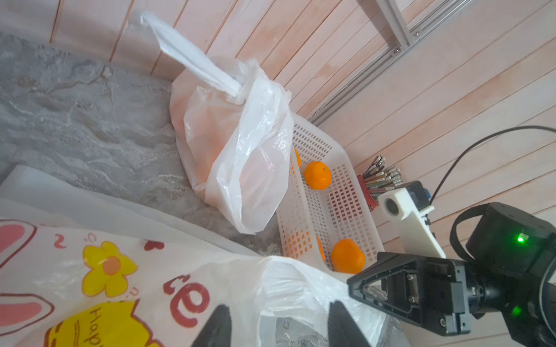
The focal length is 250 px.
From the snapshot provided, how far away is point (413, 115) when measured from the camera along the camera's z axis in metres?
0.70

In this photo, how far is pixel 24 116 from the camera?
0.29 meters

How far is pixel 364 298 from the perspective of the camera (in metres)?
0.25

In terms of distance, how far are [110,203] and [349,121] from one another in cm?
69.5

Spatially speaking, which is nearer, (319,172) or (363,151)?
(319,172)

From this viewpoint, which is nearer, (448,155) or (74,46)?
(74,46)

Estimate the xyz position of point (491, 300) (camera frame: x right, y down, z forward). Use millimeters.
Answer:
(228, 127, 261)

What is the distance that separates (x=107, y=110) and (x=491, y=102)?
0.81 m

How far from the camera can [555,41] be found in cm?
53.4

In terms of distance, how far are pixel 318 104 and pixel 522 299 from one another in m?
0.68

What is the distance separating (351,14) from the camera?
0.57 meters

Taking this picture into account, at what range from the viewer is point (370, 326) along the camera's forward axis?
0.820 feet

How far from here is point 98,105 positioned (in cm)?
35.9

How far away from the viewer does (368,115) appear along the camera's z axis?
0.77 m

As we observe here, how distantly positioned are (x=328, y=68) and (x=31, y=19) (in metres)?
0.60

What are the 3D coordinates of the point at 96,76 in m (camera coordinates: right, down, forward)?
(-0.274, -0.138, 0.380)

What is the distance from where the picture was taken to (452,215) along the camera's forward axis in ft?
2.12

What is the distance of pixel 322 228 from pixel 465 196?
38.1 centimetres

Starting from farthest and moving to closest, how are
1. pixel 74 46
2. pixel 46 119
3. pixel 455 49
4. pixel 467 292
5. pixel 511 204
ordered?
pixel 455 49 → pixel 511 204 → pixel 74 46 → pixel 46 119 → pixel 467 292

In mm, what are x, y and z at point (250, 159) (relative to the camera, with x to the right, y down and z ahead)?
(-37, -18, 342)

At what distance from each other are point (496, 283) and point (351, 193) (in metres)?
0.39

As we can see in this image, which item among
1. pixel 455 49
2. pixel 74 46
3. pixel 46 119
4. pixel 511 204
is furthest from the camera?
pixel 455 49

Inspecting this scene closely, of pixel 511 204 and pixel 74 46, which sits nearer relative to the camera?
pixel 74 46
